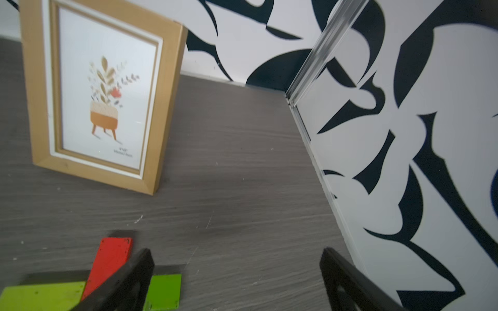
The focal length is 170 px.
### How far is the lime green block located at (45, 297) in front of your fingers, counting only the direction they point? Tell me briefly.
Roughly 2.4 cm.

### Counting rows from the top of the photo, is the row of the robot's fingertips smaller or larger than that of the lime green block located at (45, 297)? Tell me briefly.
The row number is smaller for the robot's fingertips.

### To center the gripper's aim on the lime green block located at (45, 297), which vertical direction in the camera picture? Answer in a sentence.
It's down.

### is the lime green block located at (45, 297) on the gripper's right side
no

